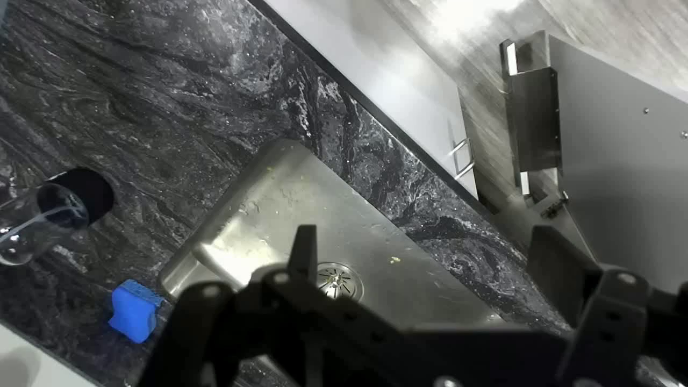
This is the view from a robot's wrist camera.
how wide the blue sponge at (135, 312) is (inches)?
3.4 in
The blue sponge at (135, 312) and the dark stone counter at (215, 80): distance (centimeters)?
42.8 cm
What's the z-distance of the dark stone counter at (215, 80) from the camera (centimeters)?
46.4 cm
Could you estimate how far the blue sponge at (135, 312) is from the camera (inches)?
25.8 in
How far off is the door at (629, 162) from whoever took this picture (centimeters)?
65.3 cm
